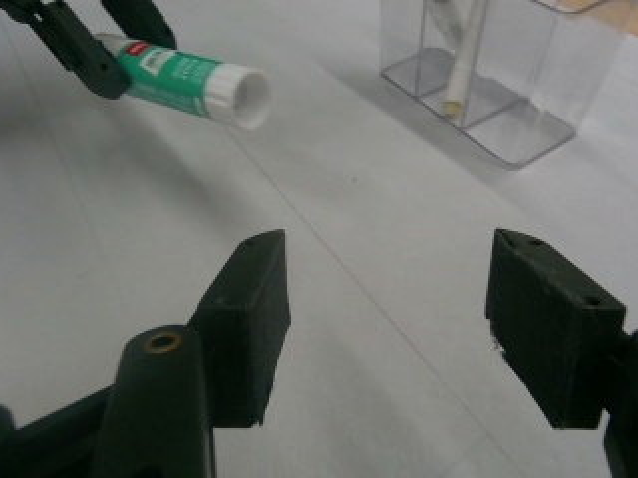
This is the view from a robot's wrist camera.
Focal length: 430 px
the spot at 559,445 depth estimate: 14.7 centimeters.
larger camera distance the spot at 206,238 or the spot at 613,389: The spot at 206,238.
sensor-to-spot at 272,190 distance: 23.7 centimeters.
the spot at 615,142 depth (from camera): 24.0 centimeters.
